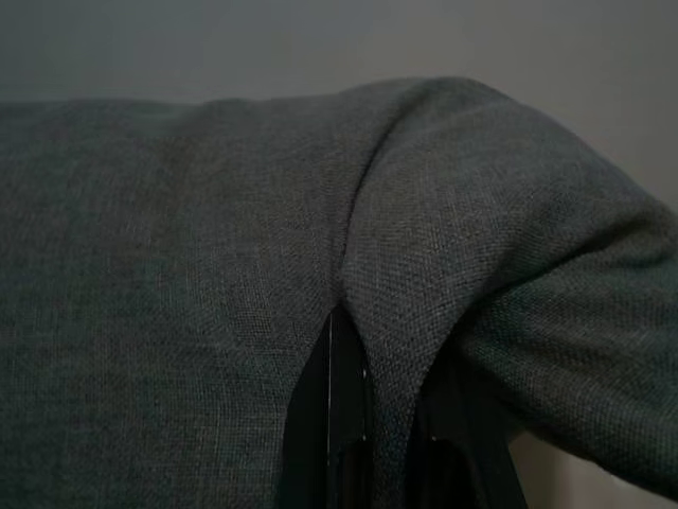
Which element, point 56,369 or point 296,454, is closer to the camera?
point 296,454

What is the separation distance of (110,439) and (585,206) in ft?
0.37

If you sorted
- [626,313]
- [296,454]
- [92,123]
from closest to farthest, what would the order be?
[296,454]
[626,313]
[92,123]

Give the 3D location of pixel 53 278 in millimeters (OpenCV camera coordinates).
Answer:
(-69, 7, 106)

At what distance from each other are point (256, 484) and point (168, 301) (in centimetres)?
4.7

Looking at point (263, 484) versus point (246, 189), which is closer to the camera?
point (263, 484)

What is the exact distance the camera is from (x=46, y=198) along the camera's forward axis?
0.12 metres

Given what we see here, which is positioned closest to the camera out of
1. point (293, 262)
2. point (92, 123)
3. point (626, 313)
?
point (626, 313)

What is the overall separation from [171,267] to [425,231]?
0.213 ft

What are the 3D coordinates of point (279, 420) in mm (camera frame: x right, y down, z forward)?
(-12, 36, 92)

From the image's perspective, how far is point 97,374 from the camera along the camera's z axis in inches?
3.77

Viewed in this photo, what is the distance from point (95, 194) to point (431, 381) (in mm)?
103

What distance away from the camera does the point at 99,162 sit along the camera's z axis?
13.0 cm

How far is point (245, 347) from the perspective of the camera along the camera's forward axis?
0.332 ft

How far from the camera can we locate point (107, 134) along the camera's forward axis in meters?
0.14

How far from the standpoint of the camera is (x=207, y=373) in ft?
0.32

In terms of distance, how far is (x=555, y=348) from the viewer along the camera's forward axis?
0.285ft

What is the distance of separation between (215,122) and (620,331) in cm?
13.2

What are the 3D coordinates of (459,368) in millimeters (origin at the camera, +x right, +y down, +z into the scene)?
(22, 21, 77)

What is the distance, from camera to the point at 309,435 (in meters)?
0.07

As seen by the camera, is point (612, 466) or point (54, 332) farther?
point (54, 332)

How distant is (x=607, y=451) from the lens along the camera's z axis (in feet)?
0.25

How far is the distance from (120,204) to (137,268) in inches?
0.88
